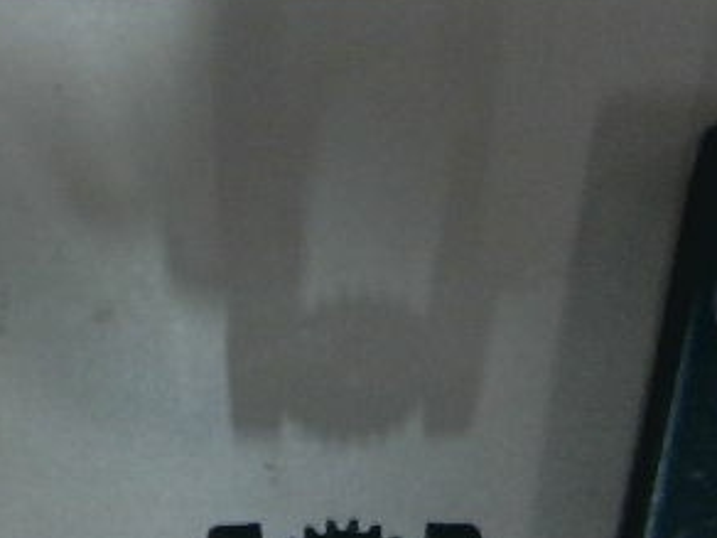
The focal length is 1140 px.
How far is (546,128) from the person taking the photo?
157 millimetres

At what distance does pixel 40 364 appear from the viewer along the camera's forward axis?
16.7 centimetres

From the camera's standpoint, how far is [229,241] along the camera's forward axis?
16.0 cm

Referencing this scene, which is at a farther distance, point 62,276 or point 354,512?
point 354,512

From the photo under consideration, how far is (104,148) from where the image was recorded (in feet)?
0.499

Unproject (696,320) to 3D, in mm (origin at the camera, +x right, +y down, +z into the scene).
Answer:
(46, 7, 162)

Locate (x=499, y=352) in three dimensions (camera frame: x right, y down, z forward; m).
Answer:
(0.021, 0.012, 0.173)

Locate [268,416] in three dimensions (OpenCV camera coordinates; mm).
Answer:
(-14, 22, 175)

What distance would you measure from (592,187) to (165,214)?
60 millimetres

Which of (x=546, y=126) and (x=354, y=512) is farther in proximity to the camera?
(x=354, y=512)

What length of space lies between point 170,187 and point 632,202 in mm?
64

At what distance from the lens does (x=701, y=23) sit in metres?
0.152

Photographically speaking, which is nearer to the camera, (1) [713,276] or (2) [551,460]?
(1) [713,276]

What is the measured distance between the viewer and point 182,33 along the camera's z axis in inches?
5.74

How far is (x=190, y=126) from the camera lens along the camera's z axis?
0.498ft

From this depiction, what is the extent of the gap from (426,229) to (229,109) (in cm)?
3.3

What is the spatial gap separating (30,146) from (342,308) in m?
0.050

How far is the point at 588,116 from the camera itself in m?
0.157

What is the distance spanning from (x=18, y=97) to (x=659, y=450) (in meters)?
0.104

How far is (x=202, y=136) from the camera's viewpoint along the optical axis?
15.3 centimetres

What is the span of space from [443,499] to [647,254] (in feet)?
0.166
